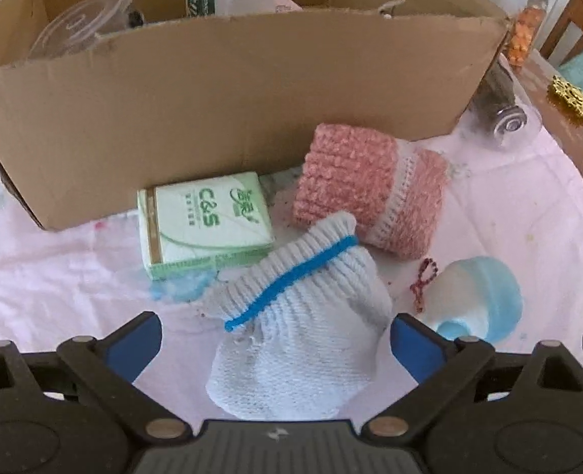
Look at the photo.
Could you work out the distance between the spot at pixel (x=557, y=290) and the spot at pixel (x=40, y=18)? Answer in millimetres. 430
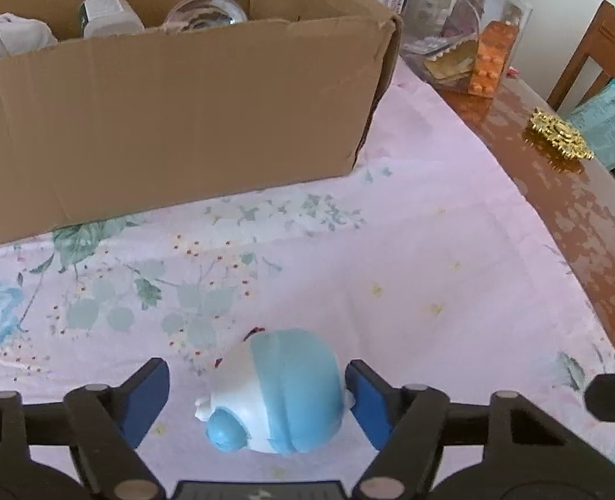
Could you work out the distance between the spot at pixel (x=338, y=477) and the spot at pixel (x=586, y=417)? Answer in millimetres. 146
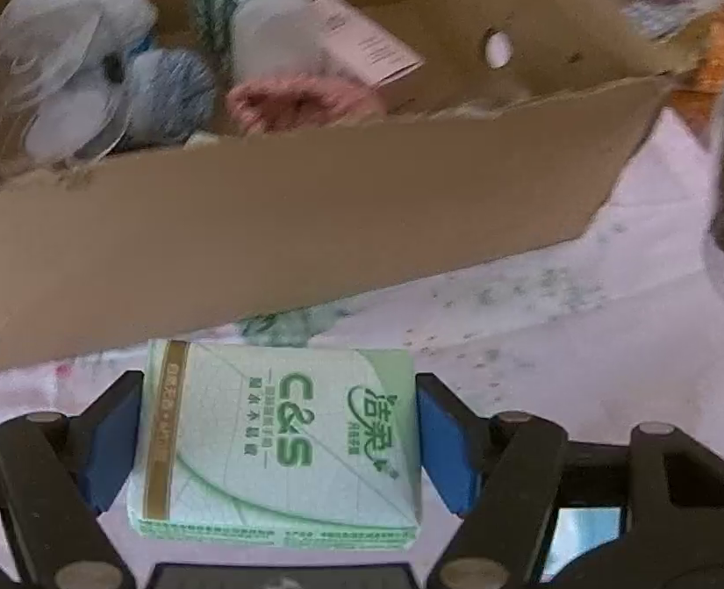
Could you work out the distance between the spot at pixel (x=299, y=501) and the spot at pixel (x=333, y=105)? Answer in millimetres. 176
